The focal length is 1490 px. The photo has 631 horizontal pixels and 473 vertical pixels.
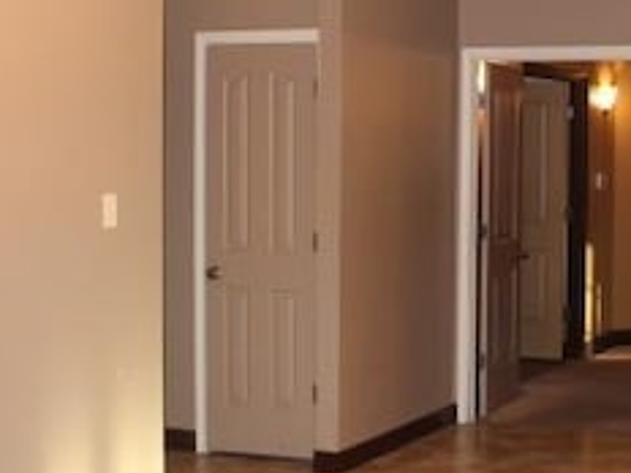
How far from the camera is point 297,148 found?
671 centimetres

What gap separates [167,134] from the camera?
275 inches

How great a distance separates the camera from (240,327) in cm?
687

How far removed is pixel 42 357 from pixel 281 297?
229 cm

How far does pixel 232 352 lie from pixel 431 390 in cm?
109

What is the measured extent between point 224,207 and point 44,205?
2376 mm

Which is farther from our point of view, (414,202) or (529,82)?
(529,82)

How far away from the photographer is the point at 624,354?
33.8ft

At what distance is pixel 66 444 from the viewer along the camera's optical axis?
472 cm

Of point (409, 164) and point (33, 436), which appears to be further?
point (409, 164)

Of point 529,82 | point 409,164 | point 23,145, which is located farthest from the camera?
point 529,82

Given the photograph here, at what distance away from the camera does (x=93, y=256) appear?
4.81 metres

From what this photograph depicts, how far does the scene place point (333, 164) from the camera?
21.1 ft

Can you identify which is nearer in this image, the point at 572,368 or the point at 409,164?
the point at 409,164

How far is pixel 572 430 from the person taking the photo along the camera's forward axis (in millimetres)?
7418

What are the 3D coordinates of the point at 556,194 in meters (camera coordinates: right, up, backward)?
(1.62, 0.28, -9.92)

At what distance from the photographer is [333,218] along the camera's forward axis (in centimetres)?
643

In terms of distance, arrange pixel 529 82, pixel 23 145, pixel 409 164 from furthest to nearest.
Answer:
pixel 529 82 → pixel 409 164 → pixel 23 145

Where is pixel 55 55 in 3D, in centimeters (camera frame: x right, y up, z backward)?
(-78, 55, -460)

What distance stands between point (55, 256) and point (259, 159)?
2284 mm

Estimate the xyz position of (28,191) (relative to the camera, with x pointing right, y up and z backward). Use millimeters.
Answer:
(-841, 133, -4493)

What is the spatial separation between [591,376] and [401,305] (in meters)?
2.70

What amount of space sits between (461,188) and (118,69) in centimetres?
300
